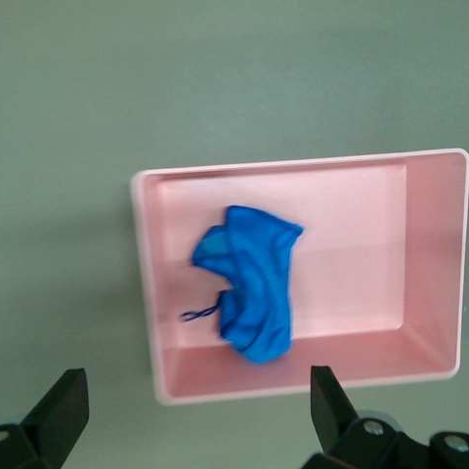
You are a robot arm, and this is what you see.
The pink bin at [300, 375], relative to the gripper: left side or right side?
right
